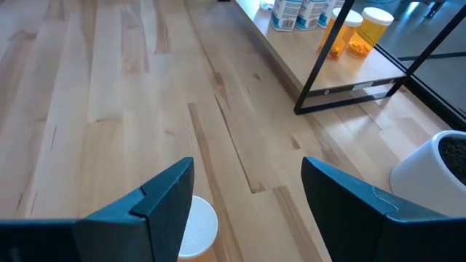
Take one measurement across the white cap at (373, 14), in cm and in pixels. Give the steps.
Actual span: about 4.4 cm
Edge pixels: (363, 11), (392, 20)
Span in pixels = sqrt((392 - 363)^2 + (20 - 11)^2) = 30 px
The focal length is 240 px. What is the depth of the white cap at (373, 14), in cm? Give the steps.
Distance from the camera = focal length * actual span / span in pixels = 240 * 4.4 / 30 = 35.2 cm
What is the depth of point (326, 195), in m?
0.085
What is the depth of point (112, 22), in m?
0.458
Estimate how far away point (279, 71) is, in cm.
41.7
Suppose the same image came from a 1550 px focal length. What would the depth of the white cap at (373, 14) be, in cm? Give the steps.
Distance from the camera = focal length * actual span / span in pixels = 1550 * 4.4 / 30 = 227.3 cm
